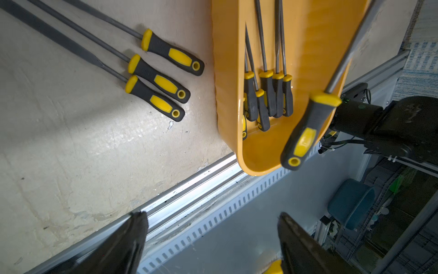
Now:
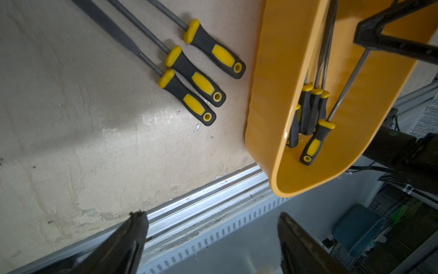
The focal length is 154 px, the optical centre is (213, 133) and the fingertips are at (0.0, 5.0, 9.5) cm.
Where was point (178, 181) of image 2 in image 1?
[162, 176]
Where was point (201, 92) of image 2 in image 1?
[165, 92]
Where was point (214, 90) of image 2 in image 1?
[177, 88]
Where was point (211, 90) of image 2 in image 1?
[174, 89]
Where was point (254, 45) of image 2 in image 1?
[210, 43]
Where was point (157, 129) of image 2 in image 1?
[132, 130]
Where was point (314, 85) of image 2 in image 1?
[275, 71]
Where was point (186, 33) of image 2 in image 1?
[142, 42]
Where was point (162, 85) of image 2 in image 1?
[128, 90]
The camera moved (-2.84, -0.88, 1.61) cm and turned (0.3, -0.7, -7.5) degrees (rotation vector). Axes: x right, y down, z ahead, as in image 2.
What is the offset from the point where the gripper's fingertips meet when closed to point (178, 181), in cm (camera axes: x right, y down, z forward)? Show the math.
Match in image 1: (162, 176)
Lens distortion: small
With the camera's turn undone = (162, 176) rotated by (-0.3, 0.7, 7.5) degrees = (159, 170)
Shift in x = 159 - 178 = -19 px
Pixels from centre = 159 - 213 = -54 px
Depth = (focal length · move right - pixels from centre · move ahead) / shift = (154 · (-2.84) - (-54) · 1.61) / (-19) = (-437.36 - (-86.94)) / (-19) = -350.42 / (-19) = 18.4 cm
Right of the camera ≈ -4.1 cm
Down from the camera ≈ 5.3 cm
From the fingertips = (right, down, depth) - fingertips = (-4.1, 5.3, 18.4) - (0.0, 5.0, 9.5) = (-4.1, 0.3, 8.9) cm
Would closing now pinch that exact spot? no
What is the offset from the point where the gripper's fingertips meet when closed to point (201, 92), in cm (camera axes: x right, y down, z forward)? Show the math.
Match in image 1: (165, 92)
Lens distortion: small
With the camera's turn undone = (165, 92) rotated by (-0.3, 0.7, 7.5) degrees = (173, 87)
Shift in x = 173 - 201 = -28 px
Pixels from centre = 173 - 213 = -40 px
Depth = (focal length · move right - pixels from centre · move ahead) / shift = (154 · (-2.84) - (-40) · 1.61) / (-28) = (-437.36 - (-64.4)) / (-28) = -372.96 / (-28) = 13.3 cm
Right of the camera ≈ -1.1 cm
Down from the camera ≈ -3.3 cm
From the fingertips = (right, down, depth) - fingertips = (-1.1, -3.3, 13.3) - (0.0, 5.0, 9.5) = (-1.1, -8.3, 3.8) cm
Would closing now pinch that exact spot? no
